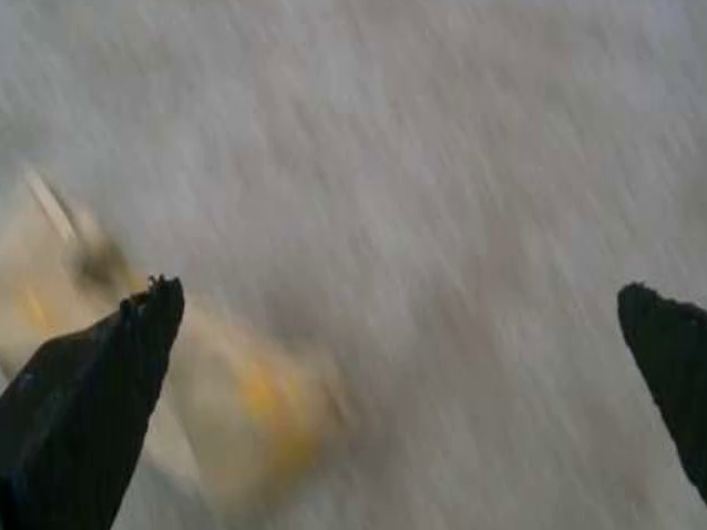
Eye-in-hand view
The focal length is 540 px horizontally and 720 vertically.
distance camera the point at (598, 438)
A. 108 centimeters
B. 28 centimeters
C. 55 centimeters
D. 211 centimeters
B. 28 centimeters
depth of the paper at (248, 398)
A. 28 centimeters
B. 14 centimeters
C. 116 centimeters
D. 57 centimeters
A. 28 centimeters
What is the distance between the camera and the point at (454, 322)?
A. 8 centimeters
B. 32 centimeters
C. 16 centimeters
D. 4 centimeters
B. 32 centimeters
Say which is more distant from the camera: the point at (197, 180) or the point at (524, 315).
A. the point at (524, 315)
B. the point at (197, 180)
B. the point at (197, 180)
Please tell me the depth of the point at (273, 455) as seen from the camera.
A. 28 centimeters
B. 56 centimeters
A. 28 centimeters
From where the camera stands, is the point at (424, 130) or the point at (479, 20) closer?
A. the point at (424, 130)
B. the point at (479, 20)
A. the point at (424, 130)
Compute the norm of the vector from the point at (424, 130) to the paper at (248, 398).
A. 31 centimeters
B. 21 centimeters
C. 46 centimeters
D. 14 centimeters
B. 21 centimeters
